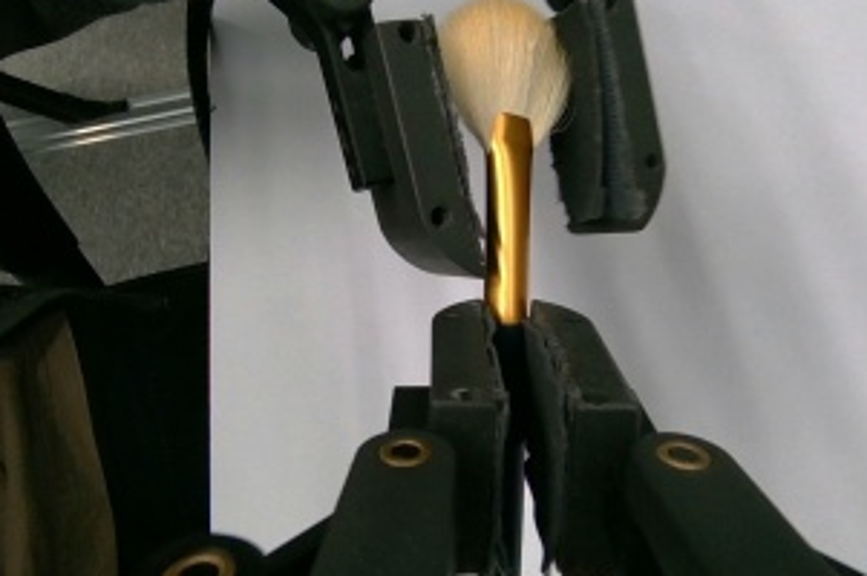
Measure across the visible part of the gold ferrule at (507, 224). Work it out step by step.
Physical size ≈ 3.0 cm
Edges: (506, 324), (510, 116)
Size in the image = √((510 − 506)² + (324 − 116)²) = 208 px
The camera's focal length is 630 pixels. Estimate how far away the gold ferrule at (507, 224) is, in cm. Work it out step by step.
Distance = focal length × physical size / size in the image = 630 × 3.0 / 208 = 9.1 cm
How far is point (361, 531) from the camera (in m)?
0.056
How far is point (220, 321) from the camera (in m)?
0.225
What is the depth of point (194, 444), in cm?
31.8
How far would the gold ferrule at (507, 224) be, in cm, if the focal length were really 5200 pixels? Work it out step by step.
Distance = focal length × physical size / size in the image = 5200 × 3.0 / 208 = 75.0 cm
